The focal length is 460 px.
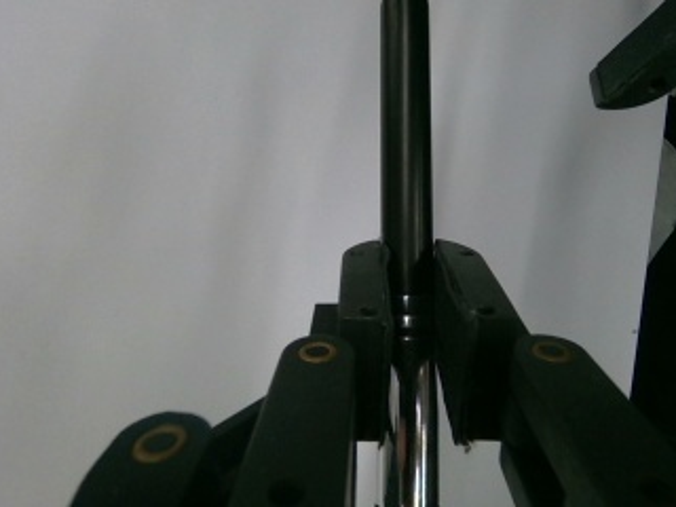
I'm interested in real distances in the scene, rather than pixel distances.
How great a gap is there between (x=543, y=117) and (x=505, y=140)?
2.2cm

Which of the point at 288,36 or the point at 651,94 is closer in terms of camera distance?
the point at 651,94

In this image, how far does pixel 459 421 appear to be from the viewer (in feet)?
0.250

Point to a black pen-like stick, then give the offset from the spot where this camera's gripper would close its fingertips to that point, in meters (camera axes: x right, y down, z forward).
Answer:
[404, 127], offset (-0.003, -0.032, -0.024)

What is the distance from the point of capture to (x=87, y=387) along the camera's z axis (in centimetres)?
19.1

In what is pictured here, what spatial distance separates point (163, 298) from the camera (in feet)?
0.647

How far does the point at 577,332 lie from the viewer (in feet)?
0.625

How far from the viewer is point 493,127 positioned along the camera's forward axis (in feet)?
0.680

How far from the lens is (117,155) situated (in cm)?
20.9

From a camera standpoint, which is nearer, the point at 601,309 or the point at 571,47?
the point at 601,309

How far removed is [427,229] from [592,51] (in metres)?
0.187

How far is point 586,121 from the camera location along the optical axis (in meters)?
0.207

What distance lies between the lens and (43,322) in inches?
7.74

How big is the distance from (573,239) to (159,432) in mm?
190

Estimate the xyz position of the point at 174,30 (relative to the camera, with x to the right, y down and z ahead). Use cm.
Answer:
(-7.7, -10.5, 22.0)

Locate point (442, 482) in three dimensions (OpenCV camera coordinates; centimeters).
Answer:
(4.2, 9.2, 18.2)

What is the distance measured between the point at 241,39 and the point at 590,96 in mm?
167

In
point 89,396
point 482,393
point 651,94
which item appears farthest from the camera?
point 89,396
